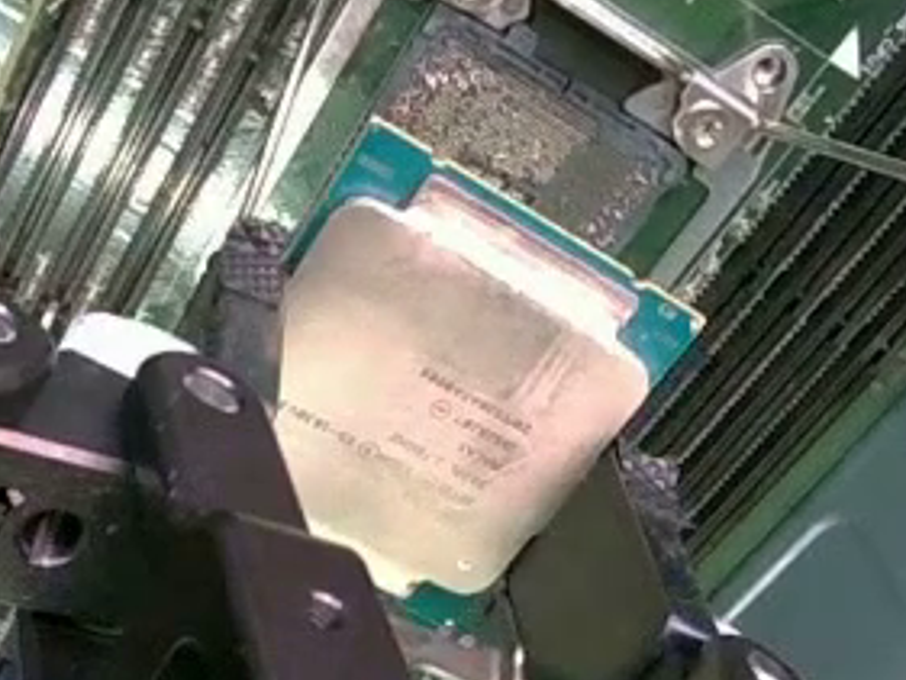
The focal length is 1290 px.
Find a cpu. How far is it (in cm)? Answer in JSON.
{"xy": [465, 394], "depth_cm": 14.5}
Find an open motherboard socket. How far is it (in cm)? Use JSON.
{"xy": [559, 82], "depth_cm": 20.9}
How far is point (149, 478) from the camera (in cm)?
10.1
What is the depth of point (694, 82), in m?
0.205
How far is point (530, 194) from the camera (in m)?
0.220
